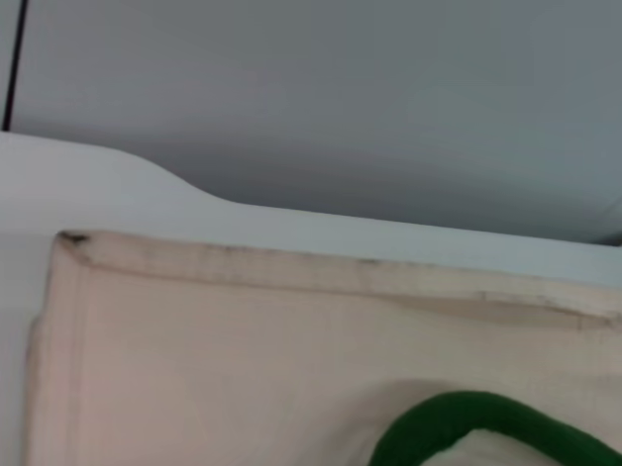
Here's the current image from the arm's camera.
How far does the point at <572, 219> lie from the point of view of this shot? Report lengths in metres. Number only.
0.403

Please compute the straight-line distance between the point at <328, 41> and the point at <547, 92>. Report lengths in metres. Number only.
0.121

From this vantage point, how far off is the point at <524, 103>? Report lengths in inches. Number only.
12.7

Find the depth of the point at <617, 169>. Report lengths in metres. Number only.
0.367

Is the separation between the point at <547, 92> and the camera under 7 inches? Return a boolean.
false

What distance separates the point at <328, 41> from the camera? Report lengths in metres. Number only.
0.281

